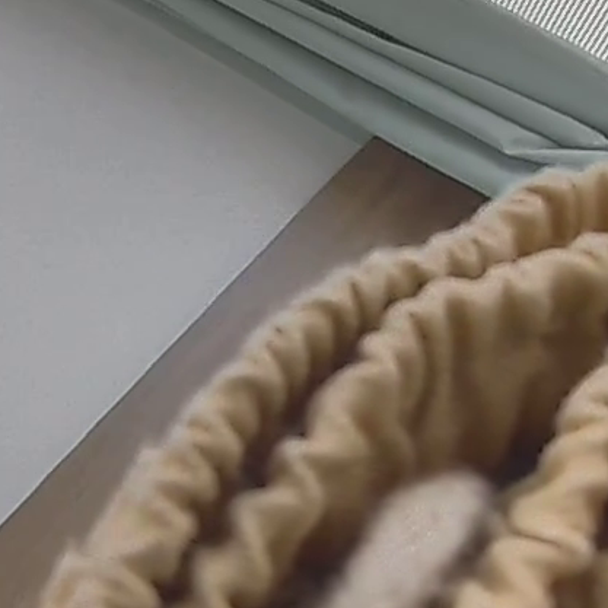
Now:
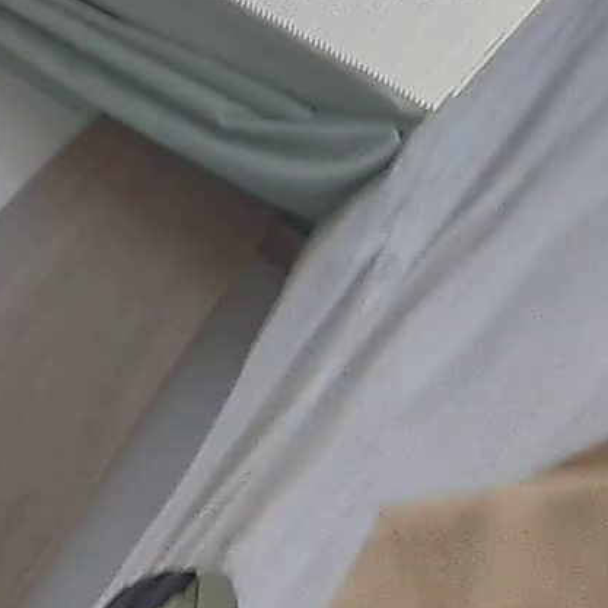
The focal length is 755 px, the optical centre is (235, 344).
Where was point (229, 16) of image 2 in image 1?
[513, 34]
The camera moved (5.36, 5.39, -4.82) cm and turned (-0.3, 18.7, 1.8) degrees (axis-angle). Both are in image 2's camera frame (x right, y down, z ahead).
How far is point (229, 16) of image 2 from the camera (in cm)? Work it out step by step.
Match in image 1: (513, 34)
Lens distortion: too large to triangulate
Estimated depth ≈ 115.6 cm
